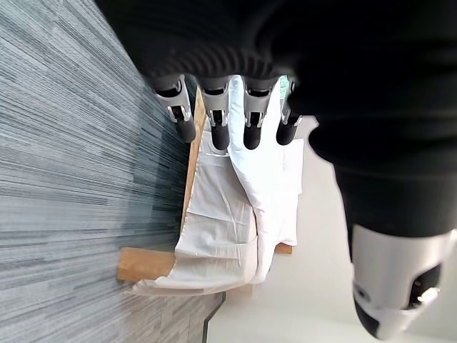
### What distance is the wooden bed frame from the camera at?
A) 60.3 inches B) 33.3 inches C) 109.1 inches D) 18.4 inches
B) 33.3 inches

